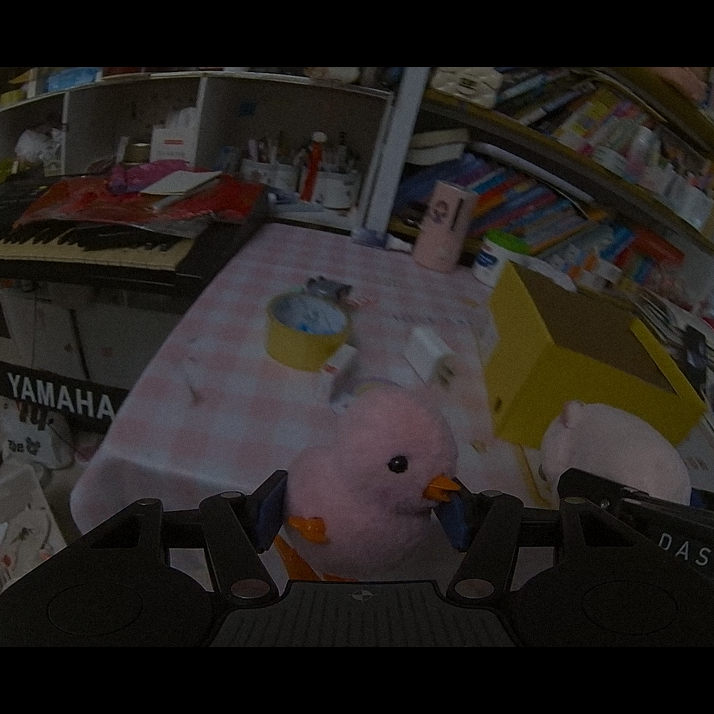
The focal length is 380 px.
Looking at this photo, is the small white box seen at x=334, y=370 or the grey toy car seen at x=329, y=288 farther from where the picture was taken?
The grey toy car is farther.

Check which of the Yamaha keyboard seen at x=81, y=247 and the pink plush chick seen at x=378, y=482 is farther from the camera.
The Yamaha keyboard, by depth.

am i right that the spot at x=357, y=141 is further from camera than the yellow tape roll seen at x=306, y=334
Yep.

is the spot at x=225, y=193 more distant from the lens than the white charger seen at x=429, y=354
Yep.

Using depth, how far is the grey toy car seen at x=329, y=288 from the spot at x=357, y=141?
It comes to 634 mm.

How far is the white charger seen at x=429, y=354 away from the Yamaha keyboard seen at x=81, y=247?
~550 mm

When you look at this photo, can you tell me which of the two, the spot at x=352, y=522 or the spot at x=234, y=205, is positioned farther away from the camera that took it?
That's the spot at x=234, y=205.

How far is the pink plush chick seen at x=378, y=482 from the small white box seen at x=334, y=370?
I'd say 234 mm.

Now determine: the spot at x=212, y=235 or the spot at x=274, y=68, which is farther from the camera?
The spot at x=274, y=68 is more distant.

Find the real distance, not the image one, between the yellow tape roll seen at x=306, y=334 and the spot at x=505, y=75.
Roughly 702 mm.

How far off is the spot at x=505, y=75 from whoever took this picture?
It's about 588 mm away.

